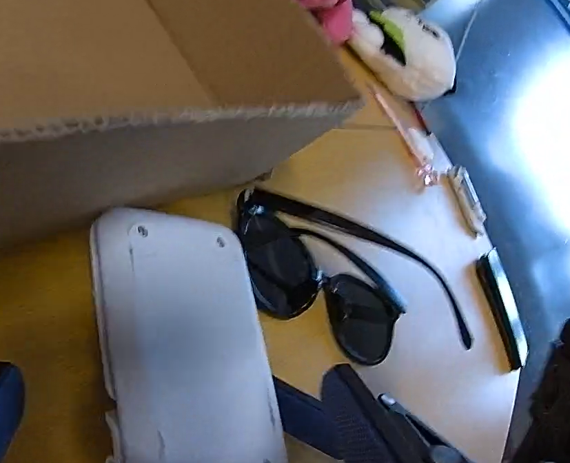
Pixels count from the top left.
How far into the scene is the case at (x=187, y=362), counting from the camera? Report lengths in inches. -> Roughly 5.1in.
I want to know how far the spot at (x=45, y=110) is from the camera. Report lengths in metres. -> Roughly 0.154m.
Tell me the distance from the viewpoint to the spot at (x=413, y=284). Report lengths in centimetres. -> Roughly 35.3cm.
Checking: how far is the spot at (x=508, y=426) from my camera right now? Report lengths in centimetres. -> Roughly 44.2cm.
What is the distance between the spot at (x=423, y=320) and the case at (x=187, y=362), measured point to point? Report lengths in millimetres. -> Roughly 261mm.
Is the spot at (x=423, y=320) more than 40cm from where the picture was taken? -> No.
